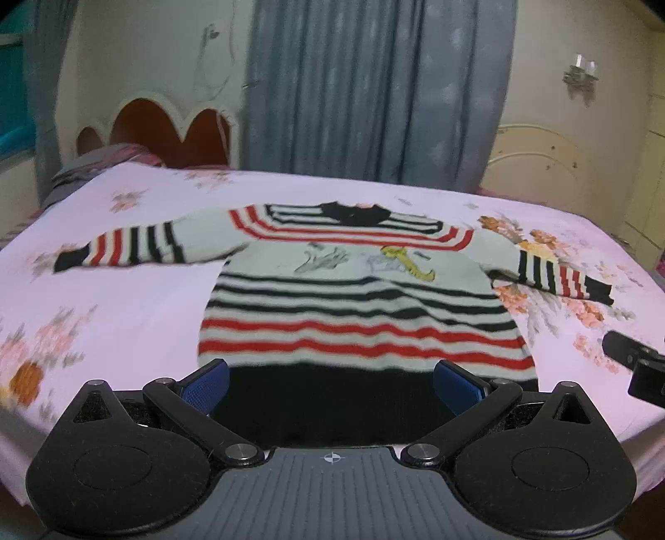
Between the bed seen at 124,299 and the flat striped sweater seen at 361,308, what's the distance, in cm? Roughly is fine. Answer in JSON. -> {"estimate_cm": 36}
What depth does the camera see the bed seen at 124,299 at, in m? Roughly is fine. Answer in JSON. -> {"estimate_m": 0.39}
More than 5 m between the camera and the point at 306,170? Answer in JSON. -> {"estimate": false}
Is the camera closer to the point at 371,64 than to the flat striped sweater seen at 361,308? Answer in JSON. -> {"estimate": false}
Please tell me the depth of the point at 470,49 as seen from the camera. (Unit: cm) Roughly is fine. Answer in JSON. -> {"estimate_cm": 135}
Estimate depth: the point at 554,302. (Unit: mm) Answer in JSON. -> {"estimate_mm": 502}
